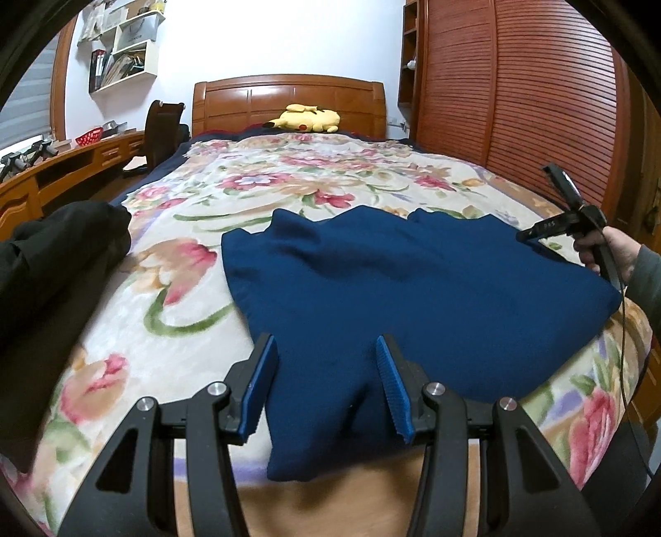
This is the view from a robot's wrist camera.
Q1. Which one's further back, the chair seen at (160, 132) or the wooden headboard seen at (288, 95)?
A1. wooden headboard

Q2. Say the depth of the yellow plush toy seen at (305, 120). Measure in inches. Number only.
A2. 55.2

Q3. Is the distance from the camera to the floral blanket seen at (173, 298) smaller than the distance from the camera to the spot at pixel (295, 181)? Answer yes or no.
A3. Yes.

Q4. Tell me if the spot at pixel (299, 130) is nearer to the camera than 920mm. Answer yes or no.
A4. No.

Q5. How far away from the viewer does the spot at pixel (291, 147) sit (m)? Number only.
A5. 1.241

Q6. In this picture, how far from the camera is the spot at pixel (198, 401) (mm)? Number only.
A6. 65

